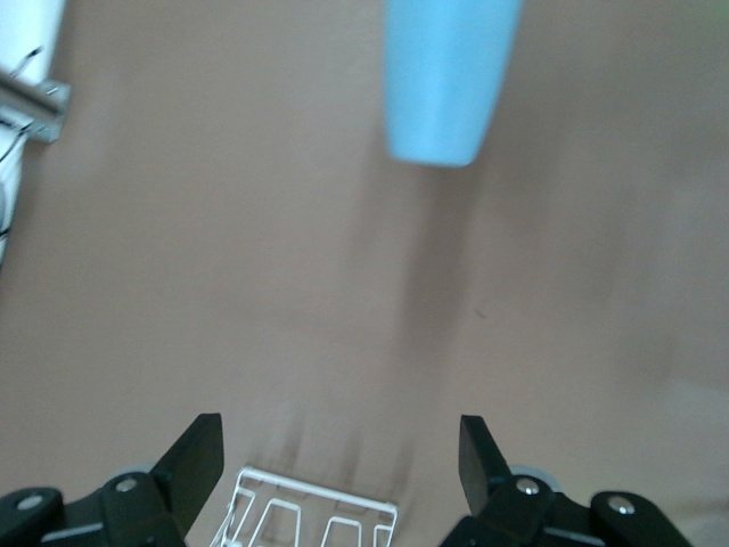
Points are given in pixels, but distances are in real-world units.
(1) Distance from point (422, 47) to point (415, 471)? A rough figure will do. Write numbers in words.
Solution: fifty-five centimetres
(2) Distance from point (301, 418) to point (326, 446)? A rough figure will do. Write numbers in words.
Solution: five centimetres
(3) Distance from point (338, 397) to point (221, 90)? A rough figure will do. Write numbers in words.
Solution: forty-six centimetres
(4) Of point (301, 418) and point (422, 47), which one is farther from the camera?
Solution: point (301, 418)
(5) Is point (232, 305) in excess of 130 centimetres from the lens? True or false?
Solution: false
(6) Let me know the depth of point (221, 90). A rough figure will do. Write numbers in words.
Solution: sixty-one centimetres
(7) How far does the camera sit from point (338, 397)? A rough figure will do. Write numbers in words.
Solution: sixty-two centimetres
